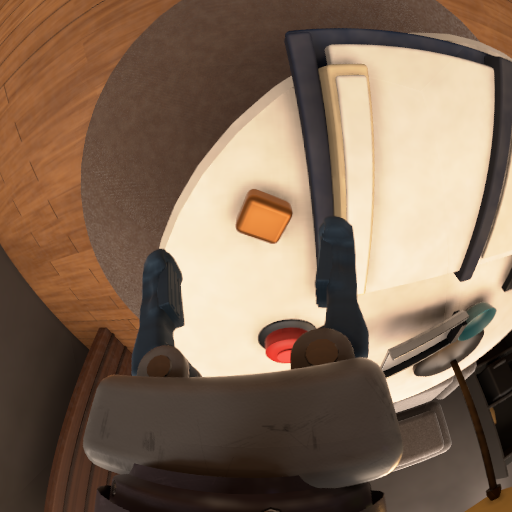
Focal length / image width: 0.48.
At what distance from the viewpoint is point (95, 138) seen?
840 mm

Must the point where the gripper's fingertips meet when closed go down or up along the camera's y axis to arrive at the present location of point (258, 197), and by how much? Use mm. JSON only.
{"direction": "up", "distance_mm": 55}

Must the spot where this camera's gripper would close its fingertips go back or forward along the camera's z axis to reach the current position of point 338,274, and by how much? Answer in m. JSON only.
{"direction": "back", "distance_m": 0.038}

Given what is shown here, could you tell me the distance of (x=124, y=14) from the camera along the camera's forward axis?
518mm

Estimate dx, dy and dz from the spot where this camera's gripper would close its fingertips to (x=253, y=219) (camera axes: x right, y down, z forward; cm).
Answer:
(0.3, -3.4, 12.6)

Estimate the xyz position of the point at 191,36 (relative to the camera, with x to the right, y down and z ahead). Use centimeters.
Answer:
(-23.8, -81.1, 62.0)

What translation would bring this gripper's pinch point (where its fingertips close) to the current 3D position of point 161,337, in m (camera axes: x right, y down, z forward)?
(-0.029, 0.033, -0.042)

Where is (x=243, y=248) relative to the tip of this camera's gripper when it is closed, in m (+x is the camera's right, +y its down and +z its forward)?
(-0.010, -0.006, 0.182)

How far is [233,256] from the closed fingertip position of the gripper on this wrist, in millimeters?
191

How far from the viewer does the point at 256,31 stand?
619mm

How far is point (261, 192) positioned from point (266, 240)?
52 mm

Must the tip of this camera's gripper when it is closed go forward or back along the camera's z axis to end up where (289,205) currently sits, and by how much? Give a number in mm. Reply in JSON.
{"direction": "forward", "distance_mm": 131}

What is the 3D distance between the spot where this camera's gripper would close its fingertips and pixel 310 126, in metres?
0.142

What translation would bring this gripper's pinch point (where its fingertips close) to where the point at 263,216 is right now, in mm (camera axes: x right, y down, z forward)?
(13, -37, 123)

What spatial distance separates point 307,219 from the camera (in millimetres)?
279

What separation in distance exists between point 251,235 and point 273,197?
0.047 metres

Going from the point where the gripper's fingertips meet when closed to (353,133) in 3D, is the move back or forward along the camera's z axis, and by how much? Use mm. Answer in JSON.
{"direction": "forward", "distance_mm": 44}

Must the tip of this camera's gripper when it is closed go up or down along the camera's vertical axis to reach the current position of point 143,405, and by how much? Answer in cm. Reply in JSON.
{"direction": "down", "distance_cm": 3.7}

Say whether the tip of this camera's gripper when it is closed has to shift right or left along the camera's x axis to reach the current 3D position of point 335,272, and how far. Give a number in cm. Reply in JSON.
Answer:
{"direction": "right", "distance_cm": 3.4}

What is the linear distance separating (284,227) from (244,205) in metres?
0.048
